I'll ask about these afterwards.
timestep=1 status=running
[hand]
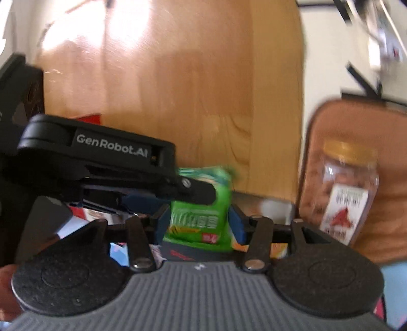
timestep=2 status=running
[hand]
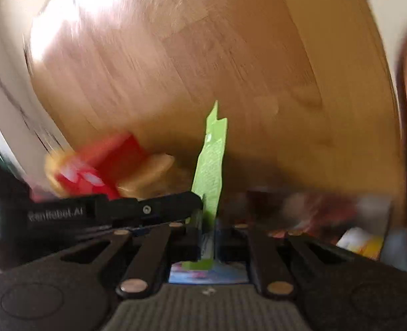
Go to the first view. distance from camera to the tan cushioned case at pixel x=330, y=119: 259mm
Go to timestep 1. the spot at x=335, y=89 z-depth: 250mm
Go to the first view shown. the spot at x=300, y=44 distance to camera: 243mm
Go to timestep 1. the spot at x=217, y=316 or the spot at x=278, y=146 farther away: the spot at x=278, y=146
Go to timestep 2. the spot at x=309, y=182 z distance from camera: 331mm
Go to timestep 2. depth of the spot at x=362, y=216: 221mm
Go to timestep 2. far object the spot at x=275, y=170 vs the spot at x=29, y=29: the spot at x=29, y=29
